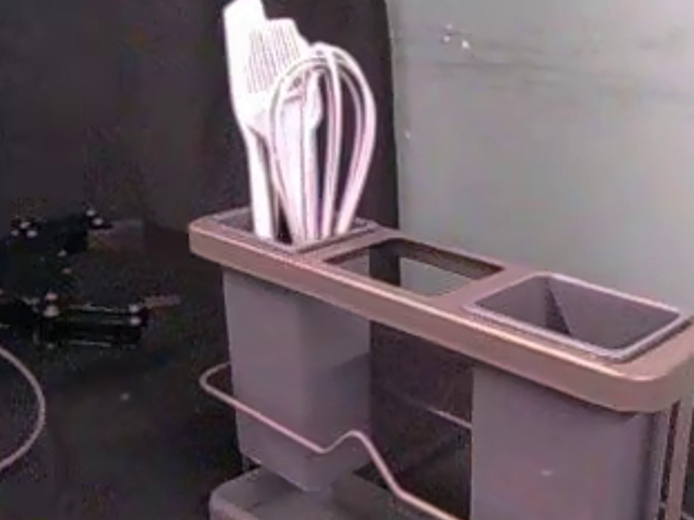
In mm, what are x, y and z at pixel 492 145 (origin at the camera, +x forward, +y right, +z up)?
(978, 164, 128)

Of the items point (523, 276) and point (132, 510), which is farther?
point (132, 510)

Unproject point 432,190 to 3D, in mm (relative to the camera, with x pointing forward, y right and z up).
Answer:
(1059, 105, 84)

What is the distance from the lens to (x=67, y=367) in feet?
2.102

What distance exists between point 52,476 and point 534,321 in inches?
12.40

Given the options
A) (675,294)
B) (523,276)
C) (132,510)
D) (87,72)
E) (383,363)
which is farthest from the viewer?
(87,72)

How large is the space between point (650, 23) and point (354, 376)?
1.850 feet

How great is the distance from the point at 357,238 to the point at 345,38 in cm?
67.9

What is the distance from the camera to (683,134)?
0.814m

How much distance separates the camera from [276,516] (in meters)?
0.451

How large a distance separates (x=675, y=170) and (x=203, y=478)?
0.558 metres

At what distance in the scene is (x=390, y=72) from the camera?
3.427 feet

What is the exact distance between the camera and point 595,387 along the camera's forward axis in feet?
0.852

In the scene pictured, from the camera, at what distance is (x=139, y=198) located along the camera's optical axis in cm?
100.5

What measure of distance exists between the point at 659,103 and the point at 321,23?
15.51 inches

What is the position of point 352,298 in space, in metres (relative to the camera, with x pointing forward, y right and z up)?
(0.333, 0.003, -0.015)

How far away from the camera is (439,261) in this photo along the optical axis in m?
0.374

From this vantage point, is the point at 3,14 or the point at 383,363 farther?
the point at 3,14

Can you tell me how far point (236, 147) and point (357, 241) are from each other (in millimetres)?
682

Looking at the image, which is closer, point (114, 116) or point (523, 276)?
point (523, 276)

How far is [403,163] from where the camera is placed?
3.559 feet

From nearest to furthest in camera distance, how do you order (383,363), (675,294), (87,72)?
1. (383,363)
2. (675,294)
3. (87,72)

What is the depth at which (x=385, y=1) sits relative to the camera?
40.76 inches
